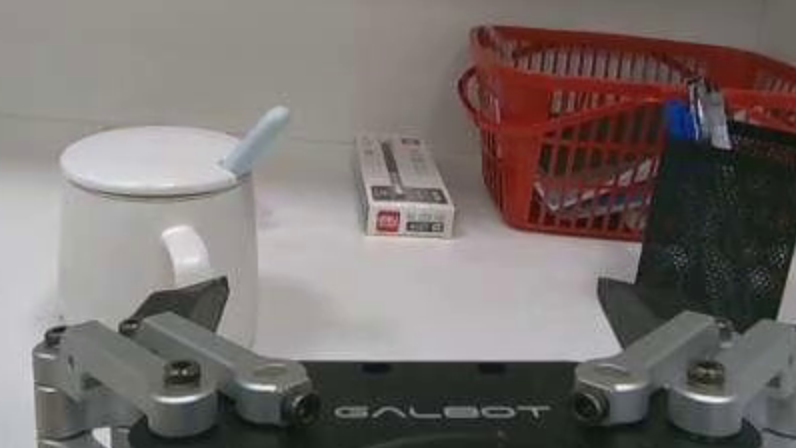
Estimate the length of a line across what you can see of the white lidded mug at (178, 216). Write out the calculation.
Real size: about 8.0 cm
Opposite edges: (61, 203), (256, 225)
Size in the image = sqrt((256 - 61)^2 + (225 - 203)^2) = 196 px
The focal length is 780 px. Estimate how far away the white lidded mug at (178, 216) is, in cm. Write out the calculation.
Depth = focal length * real size / size in the image = 780 * 8.0 / 196 = 31.8 cm
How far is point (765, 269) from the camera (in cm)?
37.6
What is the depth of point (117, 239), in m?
0.306
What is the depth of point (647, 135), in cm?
48.1
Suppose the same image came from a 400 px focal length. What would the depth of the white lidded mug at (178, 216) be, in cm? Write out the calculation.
Depth = focal length * real size / size in the image = 400 * 8.0 / 196 = 16.3 cm
